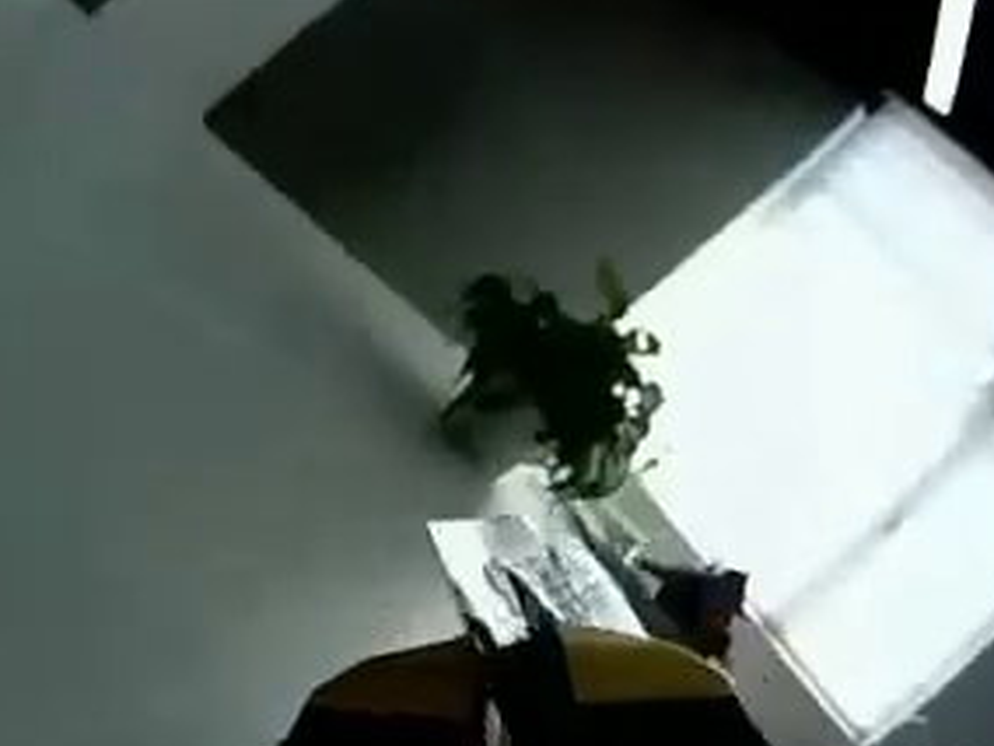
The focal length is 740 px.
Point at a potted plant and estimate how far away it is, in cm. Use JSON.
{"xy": [547, 380], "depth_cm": 106.9}
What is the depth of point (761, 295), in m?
2.69
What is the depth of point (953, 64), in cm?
209.9
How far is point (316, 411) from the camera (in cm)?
66.2
